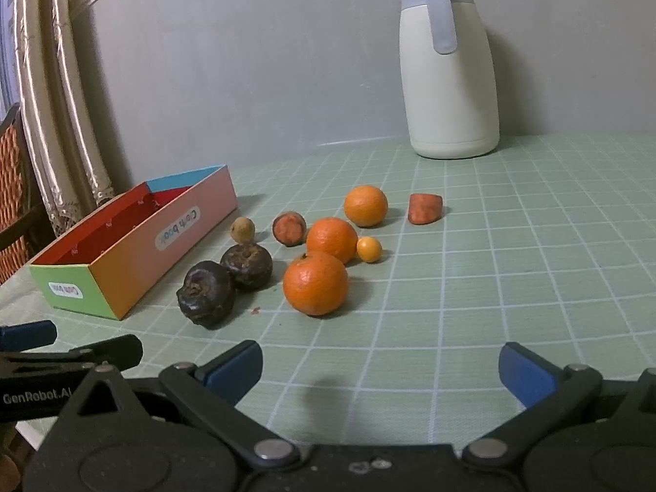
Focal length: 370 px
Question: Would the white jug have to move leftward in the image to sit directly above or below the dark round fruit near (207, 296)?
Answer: Yes

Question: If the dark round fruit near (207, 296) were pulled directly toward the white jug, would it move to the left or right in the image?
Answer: Right

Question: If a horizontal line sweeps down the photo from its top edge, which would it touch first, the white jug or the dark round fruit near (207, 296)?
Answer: The white jug

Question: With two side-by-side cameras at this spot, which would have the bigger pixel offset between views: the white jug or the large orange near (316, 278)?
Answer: The large orange

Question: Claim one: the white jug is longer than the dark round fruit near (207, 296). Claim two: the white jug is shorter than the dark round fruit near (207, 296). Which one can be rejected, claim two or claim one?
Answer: Claim two

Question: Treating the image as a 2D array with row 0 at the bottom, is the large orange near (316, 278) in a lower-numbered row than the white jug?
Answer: Yes

